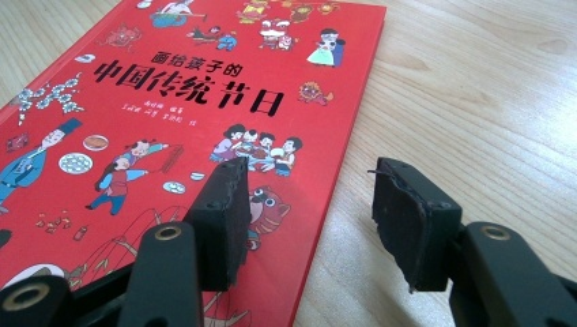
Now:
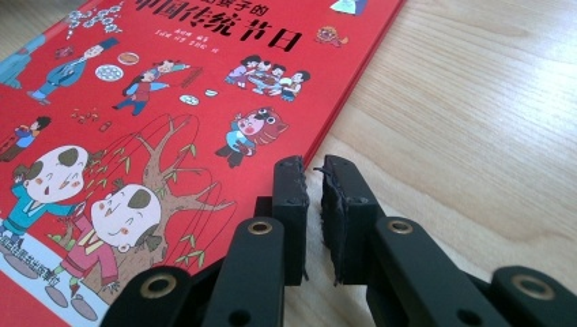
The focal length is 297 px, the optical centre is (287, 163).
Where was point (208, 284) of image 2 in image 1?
on the gripper
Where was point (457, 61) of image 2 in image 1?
[514, 195]
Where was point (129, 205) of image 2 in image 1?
out of view
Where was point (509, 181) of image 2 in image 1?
out of view
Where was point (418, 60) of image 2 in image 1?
[463, 187]
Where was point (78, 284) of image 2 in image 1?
out of view
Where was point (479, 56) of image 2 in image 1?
[543, 190]
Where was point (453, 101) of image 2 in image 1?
hidden
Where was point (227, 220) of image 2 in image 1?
out of view
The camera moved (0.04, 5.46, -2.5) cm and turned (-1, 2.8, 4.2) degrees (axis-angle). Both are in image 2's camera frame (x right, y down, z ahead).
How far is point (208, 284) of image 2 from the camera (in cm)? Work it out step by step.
Match in image 1: it moves with the camera, so can't triangulate
Depth: about 6.1 cm
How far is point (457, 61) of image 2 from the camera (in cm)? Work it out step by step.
Match in image 1: (514, 195)
Lens distortion: small
Without the rotation = (514, 195) rotated by (1, -2.8, -4.2) degrees = (493, 173)
Disparity in y = 173 - 61 = 112 px
Pixels from centre = 173 - 163 = 10 px
Depth = (focal length * move down - pixels from centre * move ahead) / disparity = (297 * 5.46 - 10 * (-2.5)) / 112 = (1621.62 - (-25)) / 112 = 1646.62 / 112 = 14.7 cm
